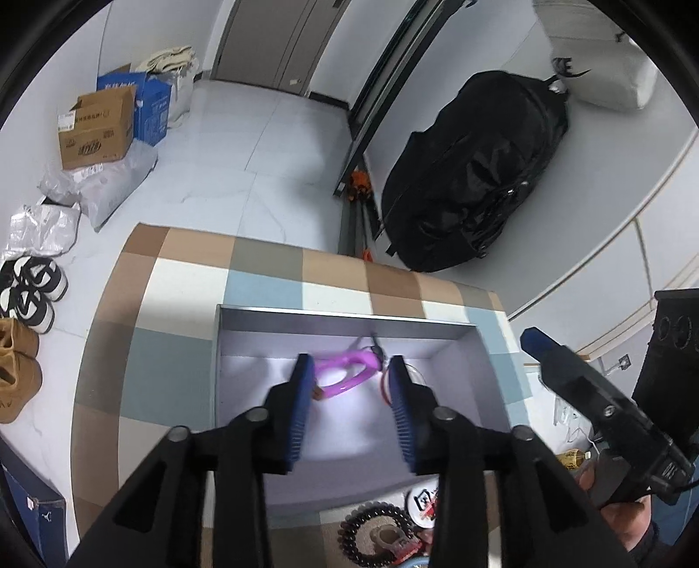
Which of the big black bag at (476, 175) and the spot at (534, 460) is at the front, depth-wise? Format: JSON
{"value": "spot at (534, 460)"}
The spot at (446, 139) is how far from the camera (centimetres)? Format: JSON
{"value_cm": 39.6}
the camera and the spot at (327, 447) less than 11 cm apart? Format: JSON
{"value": false}
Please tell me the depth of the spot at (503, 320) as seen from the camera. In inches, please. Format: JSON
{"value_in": 12.5}
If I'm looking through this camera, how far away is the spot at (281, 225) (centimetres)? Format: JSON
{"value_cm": 84.5}
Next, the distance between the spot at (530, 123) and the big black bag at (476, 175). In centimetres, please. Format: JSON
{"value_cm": 12.9}
